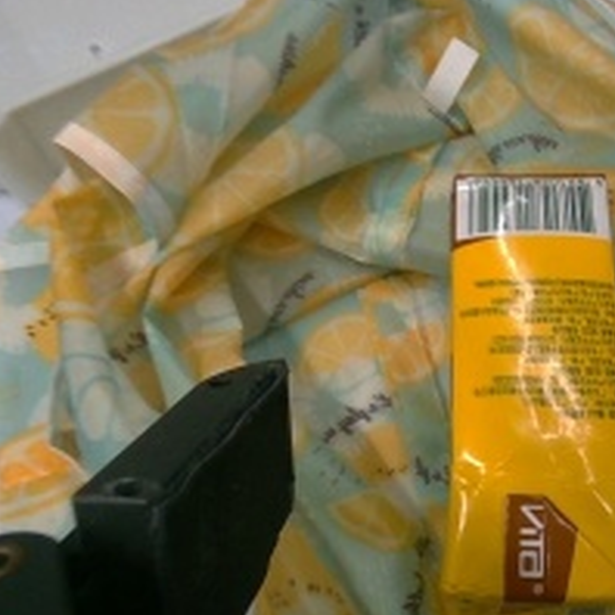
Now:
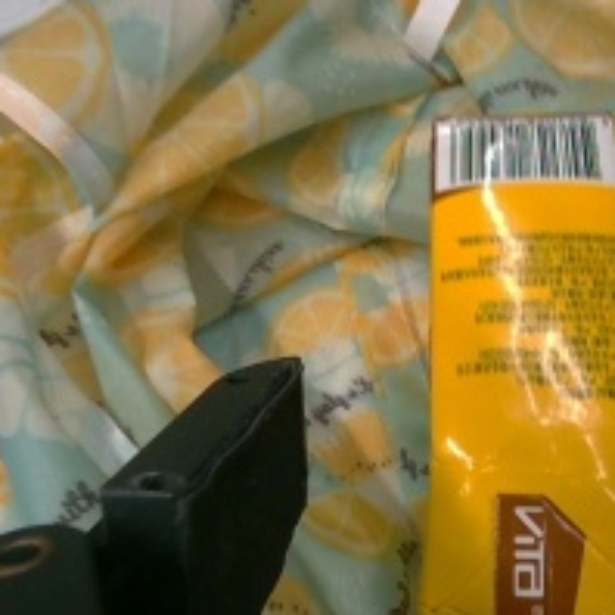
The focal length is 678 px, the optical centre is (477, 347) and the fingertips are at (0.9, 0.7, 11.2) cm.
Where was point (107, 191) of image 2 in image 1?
[169, 228]
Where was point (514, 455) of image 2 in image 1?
[520, 463]
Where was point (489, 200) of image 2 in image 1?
[502, 249]
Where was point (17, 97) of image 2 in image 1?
[100, 151]
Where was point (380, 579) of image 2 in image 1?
[399, 568]
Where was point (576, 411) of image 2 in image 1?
[571, 428]
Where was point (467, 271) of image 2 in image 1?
[482, 310]
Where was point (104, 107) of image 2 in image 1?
[171, 158]
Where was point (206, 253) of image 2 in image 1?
[246, 280]
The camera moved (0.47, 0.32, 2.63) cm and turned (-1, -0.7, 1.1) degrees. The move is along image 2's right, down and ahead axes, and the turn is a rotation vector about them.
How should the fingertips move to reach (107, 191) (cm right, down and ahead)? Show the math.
In image 1: (169, 228)
Lens distortion: small
With the camera's turn undone = (169, 228) rotated by (1, 0.7, -1.1) degrees = (176, 222)
Shift in x = 176 - 107 = 69 px
Pixels from centre = 176 - 477 = -301 px
Depth = (focal length * move right - pixels from centre * move ahead) / shift = (678 * 0.47 - (-301) * 2.63) / 69 = (318.66 - (-791.63)) / 69 = 1110.29 / 69 = 16.1 cm
Right of the camera = (x - centre x) * depth / focal length = (107 - 477) * 16.1 / 678 = -8.8 cm
Down from the camera = (y - centre y) * depth / focal length = (191 - 347) * 16.1 / 678 = -3.7 cm
Offset = (right, down, depth) - fingertips = (-8.8, -3.7, 16.1) - (0.9, 0.7, 11.2) = (-9.7, -4.4, 4.9) cm
Would the fingertips close on that exact spot? no
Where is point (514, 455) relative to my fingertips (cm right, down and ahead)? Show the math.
In image 1: (520, 463)
Lens distortion: small
With the camera's turn undone = (520, 463) rotated by (1, 0.7, -1.1) degrees = (530, 450)
Shift in x = 530 - 514 = 16 px
Pixels from centre = 530 - 477 = 53 px
Depth = (focal length * move right - pixels from centre * move ahead) / shift = (678 * 0.47 - 53 * 2.63) / 16 = (318.66 - 139.39) / 16 = 179.27 / 16 = 11.2 cm
Right of the camera = (x - centre x) * depth / focal length = (514 - 477) * 11.2 / 678 = 0.6 cm
Down from the camera = (y - centre y) * depth / focal length = (455 - 347) * 11.2 / 678 = 1.8 cm
Offset = (right, down, depth) - fingertips = (0.6, 1.8, 11.2) - (0.9, 0.7, 11.2) = (-0.3, 1.1, 0.0) cm
Would the fingertips close on that exact spot? maybe
